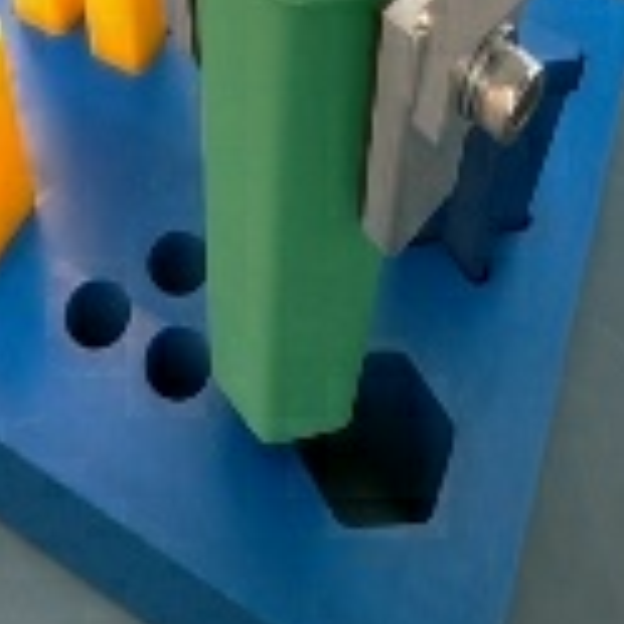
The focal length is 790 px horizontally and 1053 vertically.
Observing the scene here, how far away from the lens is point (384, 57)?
119 millimetres

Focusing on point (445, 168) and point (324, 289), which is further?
point (324, 289)

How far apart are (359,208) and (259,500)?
76 mm

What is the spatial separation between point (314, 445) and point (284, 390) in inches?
3.20

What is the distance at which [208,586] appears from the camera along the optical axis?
18.9cm

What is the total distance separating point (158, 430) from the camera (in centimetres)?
20.5

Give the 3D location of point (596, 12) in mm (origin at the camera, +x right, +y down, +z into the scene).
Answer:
(109, -87, 302)

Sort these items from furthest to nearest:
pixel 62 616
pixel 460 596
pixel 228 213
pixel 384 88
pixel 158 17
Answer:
pixel 158 17, pixel 62 616, pixel 460 596, pixel 228 213, pixel 384 88

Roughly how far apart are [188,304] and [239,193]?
0.080 metres

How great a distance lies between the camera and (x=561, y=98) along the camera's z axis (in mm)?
216

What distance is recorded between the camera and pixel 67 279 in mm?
224

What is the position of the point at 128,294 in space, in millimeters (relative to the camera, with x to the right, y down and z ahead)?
(-53, -4, 224)

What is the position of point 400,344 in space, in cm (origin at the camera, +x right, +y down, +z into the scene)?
(2.5, 0.7, 22.5)

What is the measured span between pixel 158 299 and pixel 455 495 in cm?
9.1

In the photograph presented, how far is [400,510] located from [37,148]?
145 millimetres

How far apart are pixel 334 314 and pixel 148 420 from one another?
6.6cm

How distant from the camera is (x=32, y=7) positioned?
268 mm

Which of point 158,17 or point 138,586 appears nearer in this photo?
point 138,586

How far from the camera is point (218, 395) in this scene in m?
0.212

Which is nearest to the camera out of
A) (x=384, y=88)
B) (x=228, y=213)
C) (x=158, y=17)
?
(x=384, y=88)

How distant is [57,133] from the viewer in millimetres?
250

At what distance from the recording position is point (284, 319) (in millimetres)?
162

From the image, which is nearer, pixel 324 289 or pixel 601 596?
pixel 324 289
